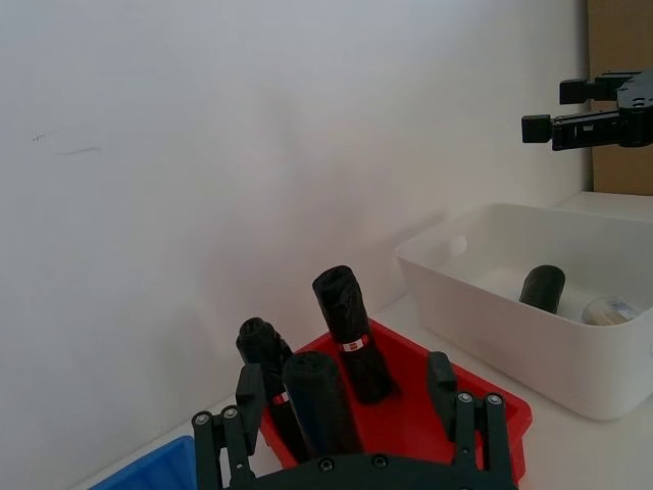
[request] I'm trying to tell which is farther from the camera, the spot at column 483, row 303 or the spot at column 192, row 221.
[reply] the spot at column 192, row 221
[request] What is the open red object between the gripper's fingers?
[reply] A red plastic bin
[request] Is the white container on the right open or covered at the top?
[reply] It is open at the top.
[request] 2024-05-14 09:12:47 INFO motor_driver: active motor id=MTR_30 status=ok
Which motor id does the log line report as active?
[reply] The active motor id is MTR_30.
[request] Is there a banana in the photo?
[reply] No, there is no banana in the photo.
[request] What's the camera depth reading for the spot at column 558, row 42?
[reply] about 72.5 centimetres
